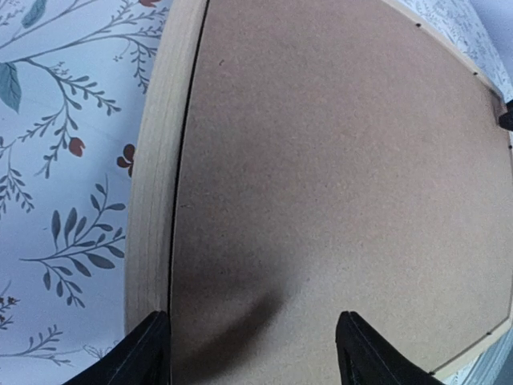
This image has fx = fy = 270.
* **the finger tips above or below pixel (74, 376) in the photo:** above
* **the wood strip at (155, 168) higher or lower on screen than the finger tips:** higher
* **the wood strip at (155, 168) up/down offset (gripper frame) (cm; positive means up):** 4
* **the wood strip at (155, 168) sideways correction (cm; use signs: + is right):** -5
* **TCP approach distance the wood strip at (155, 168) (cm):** 5
